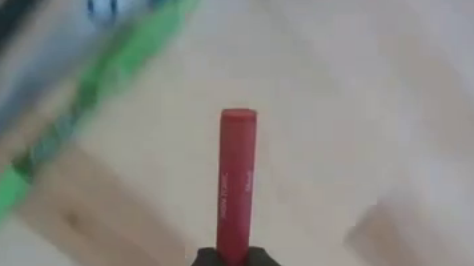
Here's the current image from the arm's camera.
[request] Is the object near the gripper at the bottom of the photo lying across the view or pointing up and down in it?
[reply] Pointing up and down
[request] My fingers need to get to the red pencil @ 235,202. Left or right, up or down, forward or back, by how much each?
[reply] It needs 0.1 cm right, 1.9 cm up and 0.5 cm back.
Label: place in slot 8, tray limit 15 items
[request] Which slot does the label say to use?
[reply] The label says to use slot 8.
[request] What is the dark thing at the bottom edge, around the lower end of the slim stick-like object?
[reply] Gripper fingertips
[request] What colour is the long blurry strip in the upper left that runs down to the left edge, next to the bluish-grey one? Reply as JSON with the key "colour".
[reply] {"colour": "green"}
